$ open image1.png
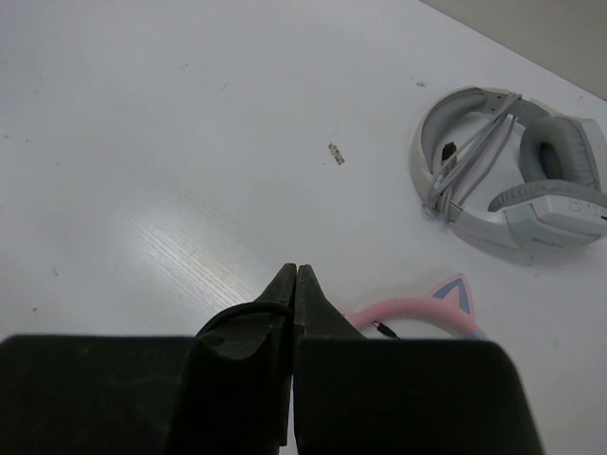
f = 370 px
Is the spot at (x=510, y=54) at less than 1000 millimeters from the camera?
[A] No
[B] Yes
[B] Yes
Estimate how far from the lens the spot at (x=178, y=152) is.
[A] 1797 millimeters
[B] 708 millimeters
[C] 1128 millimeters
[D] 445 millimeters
[D] 445 millimeters
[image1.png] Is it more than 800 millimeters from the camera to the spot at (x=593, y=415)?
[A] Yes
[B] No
[B] No
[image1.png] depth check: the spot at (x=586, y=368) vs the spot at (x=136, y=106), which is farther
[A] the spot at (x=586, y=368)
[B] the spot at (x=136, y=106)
[B] the spot at (x=136, y=106)
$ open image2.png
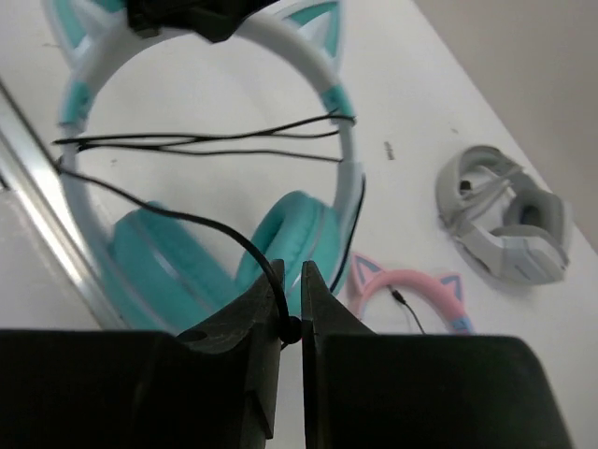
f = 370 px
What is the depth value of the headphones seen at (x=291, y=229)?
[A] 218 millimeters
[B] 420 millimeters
[A] 218 millimeters
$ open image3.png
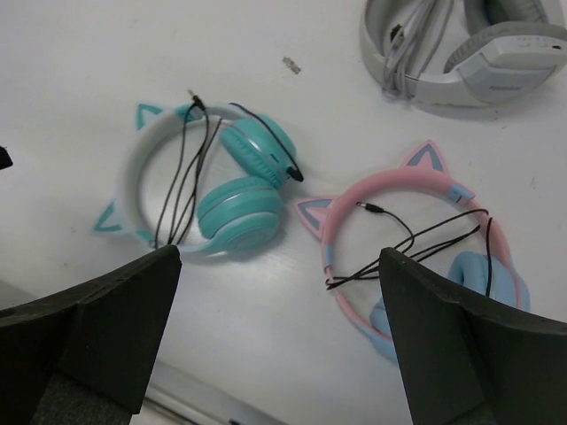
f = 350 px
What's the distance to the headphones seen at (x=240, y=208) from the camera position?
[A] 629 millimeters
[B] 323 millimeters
[B] 323 millimeters
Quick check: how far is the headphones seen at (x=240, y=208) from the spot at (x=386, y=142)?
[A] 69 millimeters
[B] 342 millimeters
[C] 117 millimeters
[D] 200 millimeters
[D] 200 millimeters
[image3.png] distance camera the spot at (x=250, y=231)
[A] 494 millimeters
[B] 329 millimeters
[B] 329 millimeters
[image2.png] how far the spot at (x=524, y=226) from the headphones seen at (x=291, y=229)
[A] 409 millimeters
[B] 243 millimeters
[A] 409 millimeters
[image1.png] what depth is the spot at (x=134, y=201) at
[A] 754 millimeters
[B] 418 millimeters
[B] 418 millimeters
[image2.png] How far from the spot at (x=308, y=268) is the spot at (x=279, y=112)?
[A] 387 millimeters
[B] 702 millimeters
[A] 387 millimeters
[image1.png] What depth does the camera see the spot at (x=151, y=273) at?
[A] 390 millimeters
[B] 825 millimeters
[A] 390 millimeters
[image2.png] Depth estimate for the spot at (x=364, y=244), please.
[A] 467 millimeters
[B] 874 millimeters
[A] 467 millimeters
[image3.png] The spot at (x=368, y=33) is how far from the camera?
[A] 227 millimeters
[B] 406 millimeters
[B] 406 millimeters
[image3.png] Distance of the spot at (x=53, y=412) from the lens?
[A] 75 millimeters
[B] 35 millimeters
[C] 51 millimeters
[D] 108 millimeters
[A] 75 millimeters
